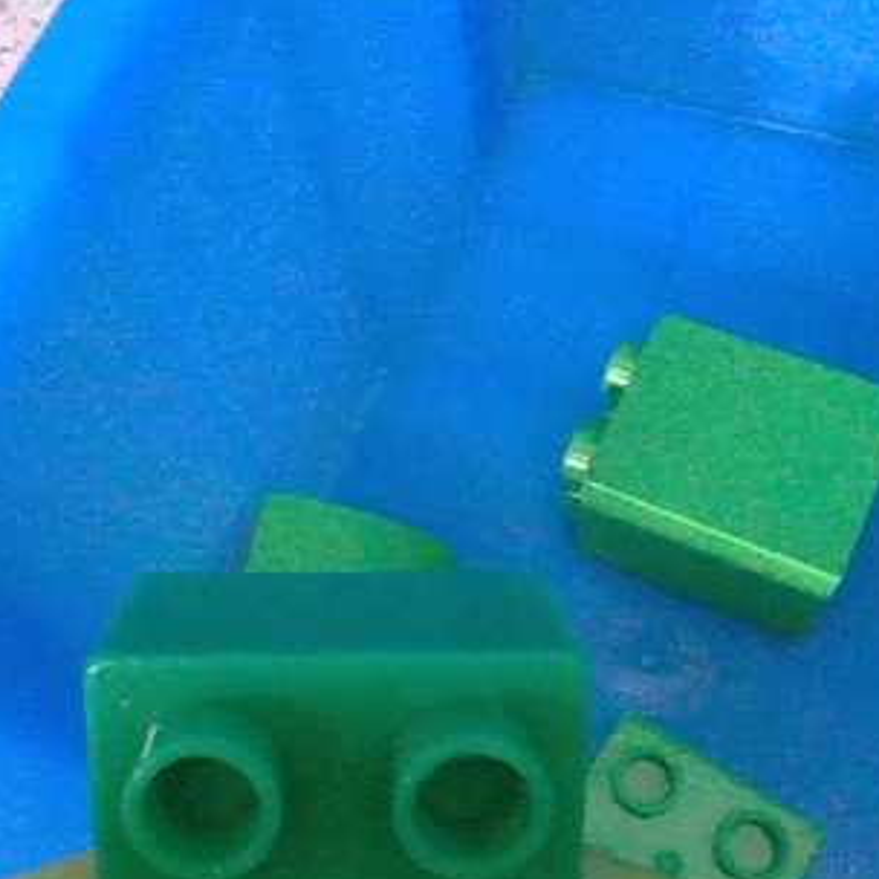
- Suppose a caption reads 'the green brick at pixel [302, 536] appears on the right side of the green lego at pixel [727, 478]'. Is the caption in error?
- Yes.
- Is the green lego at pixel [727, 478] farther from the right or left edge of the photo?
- Left.
